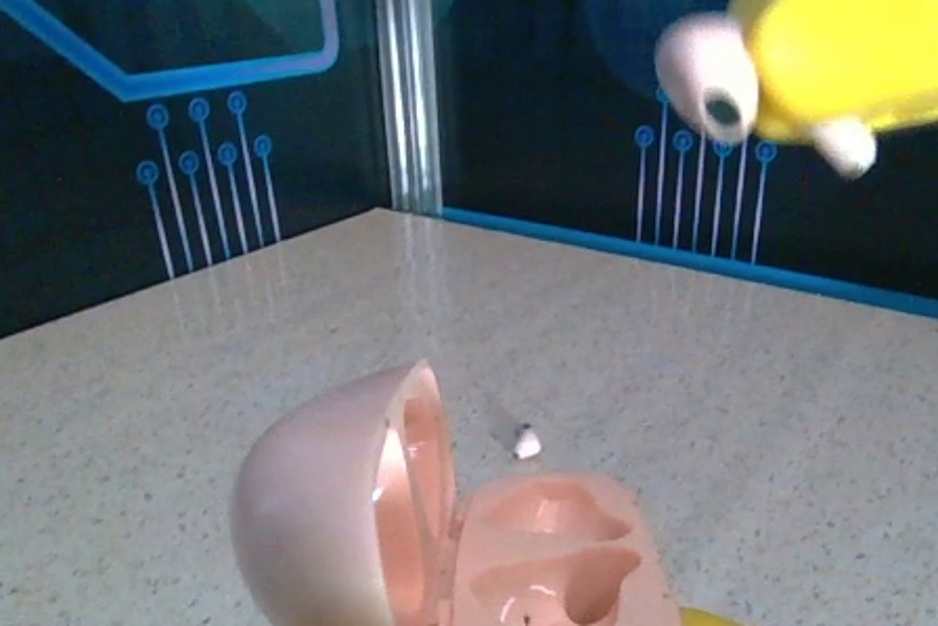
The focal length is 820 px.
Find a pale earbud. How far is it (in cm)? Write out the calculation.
Position in the image: (704, 65)
Endpoints: (686, 16), (731, 142)
Size in pixels = sqrt((731 - 686)^2 + (142 - 16)^2) = 134 px
True size: about 1.7 cm
Distance from the camera = focal length * true size / size in pixels = 820 * 1.7 / 134 = 10.4 cm
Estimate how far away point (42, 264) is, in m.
0.570
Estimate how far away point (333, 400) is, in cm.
7.5
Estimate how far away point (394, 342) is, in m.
0.543
